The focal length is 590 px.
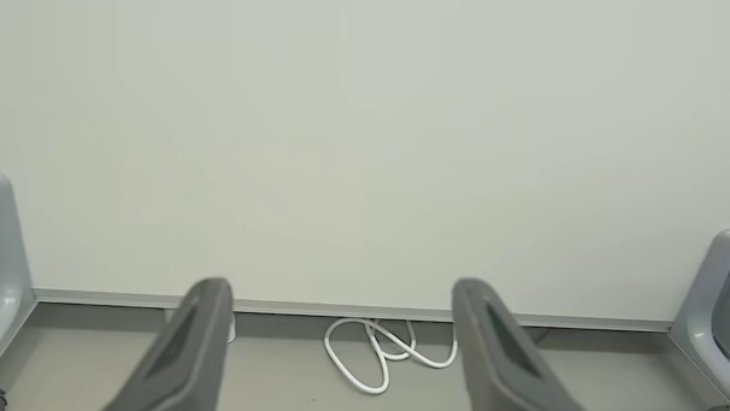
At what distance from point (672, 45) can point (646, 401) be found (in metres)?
0.476

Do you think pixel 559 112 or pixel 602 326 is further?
pixel 602 326

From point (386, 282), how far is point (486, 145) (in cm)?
22.4

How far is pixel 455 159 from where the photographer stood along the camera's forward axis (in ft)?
2.331

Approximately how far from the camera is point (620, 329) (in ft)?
2.830

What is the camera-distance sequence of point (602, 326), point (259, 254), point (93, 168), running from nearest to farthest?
point (93, 168), point (259, 254), point (602, 326)

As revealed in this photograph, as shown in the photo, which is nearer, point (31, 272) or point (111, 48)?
point (111, 48)

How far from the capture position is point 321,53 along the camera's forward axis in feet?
2.103

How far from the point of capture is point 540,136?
704mm

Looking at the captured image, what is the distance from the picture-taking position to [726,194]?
2.502 ft

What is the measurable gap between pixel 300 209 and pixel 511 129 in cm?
26.8

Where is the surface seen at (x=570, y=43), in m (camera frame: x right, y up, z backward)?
(0.225, 0.176, -0.658)

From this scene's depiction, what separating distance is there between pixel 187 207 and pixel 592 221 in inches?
20.19

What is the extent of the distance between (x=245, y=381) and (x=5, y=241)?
339mm

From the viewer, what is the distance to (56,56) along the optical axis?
62.0 cm

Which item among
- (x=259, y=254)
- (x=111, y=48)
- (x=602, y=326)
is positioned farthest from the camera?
(x=602, y=326)

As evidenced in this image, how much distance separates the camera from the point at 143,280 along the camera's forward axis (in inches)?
29.65

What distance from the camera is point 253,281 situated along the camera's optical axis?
30.18 inches

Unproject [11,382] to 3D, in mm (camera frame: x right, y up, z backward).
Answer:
(-434, -217, -695)

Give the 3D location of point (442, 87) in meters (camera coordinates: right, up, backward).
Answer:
(0.087, 0.131, -0.669)

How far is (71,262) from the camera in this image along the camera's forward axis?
73.4cm

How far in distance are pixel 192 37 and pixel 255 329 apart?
0.416 meters

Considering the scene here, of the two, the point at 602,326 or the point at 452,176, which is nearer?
the point at 452,176
